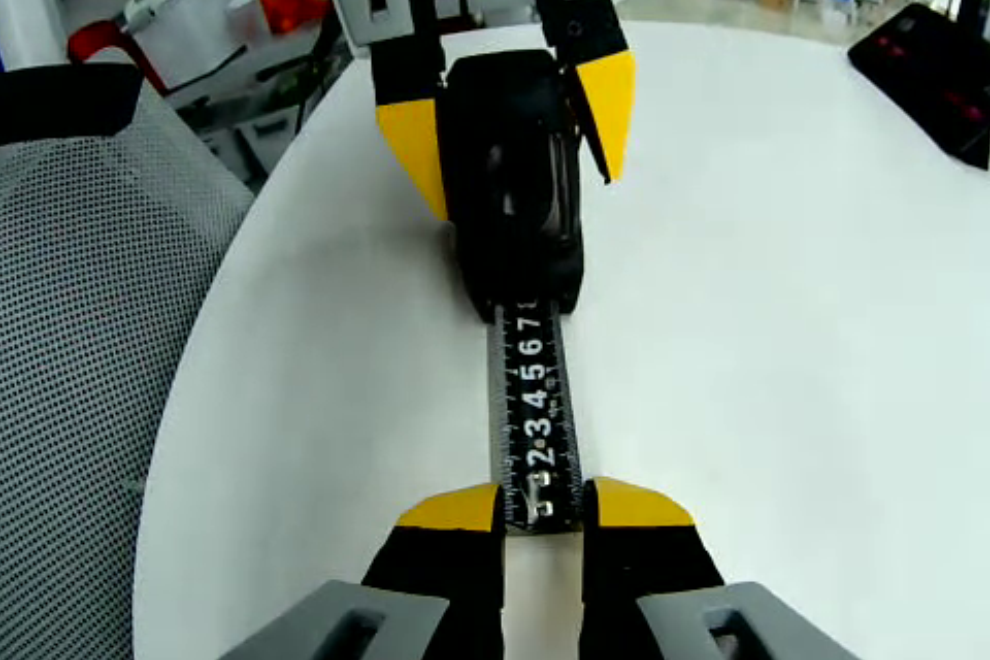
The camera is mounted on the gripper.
Set the gripper width for the numbered steel blade: how wide is it? Reply in plain English. Answer: The real width of the numbered steel blade is roughly 2.5 centimeters.
Find the depth of the numbered steel blade. Reply in plain English. Answer: The numbered steel blade sits 12.0 centimeters from the camera.
